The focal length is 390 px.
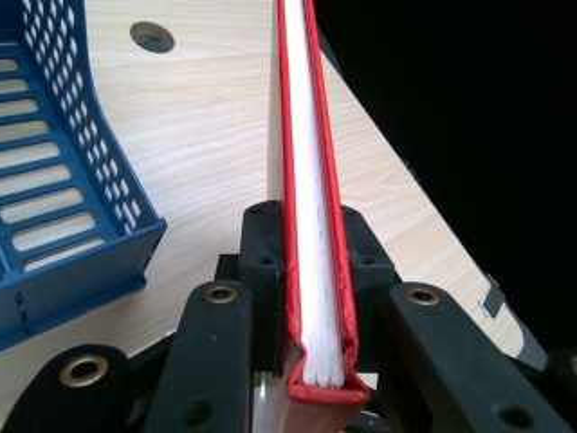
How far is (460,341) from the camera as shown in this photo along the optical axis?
2.51 inches

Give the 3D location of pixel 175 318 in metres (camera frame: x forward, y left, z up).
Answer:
(0.302, 0.088, -0.080)

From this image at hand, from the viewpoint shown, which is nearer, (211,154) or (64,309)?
(64,309)

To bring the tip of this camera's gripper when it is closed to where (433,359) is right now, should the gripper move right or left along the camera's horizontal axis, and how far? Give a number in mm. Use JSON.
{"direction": "right", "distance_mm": 19}

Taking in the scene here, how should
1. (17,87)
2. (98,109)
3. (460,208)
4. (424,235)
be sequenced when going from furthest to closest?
(460,208) > (424,235) > (17,87) > (98,109)

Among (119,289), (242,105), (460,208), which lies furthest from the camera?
(460,208)

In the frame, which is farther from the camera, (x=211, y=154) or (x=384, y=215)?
(x=384, y=215)

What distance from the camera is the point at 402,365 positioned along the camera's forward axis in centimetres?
7.3

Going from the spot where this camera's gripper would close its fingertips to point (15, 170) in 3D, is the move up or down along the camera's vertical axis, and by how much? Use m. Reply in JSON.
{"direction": "up", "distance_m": 0.043}

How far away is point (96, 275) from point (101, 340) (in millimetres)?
62

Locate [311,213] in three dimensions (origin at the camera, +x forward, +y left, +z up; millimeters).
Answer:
(91, -5, 1)

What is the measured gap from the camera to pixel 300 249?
0.086 meters

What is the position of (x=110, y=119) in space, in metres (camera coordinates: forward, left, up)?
(0.357, 0.166, 0.090)

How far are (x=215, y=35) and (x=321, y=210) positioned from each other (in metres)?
0.462

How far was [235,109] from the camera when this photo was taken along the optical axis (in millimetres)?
439

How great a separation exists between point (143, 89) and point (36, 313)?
0.247 meters

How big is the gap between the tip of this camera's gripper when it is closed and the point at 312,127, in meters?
0.033

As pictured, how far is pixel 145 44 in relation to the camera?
1.409ft

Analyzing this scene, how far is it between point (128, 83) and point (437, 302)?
39.5 centimetres

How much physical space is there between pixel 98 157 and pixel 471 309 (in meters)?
0.422

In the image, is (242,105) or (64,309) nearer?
(64,309)

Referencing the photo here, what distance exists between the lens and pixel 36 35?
0.303 m

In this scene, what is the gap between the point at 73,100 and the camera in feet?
0.941

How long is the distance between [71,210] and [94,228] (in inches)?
0.90

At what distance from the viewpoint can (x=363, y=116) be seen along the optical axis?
54.3 cm

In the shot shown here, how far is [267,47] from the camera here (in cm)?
52.0

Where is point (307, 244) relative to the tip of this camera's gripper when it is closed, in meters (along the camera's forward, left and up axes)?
(-0.027, -0.001, 0.001)
